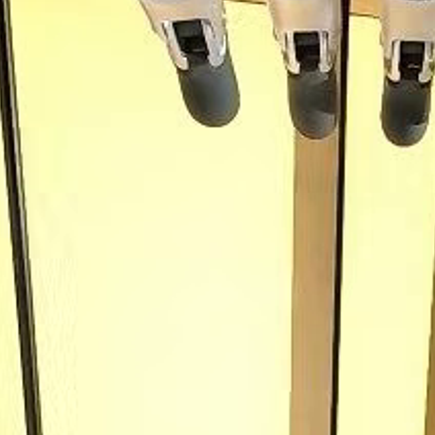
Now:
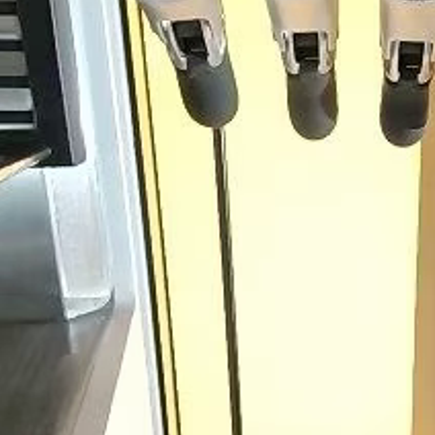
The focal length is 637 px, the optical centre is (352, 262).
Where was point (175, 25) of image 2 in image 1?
on the gripper
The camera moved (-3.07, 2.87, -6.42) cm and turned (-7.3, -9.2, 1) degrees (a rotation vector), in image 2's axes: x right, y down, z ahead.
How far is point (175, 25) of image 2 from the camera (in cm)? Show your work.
Same point in image 1: it moves with the camera, so can't triangulate
Estimated depth: about 13.8 cm
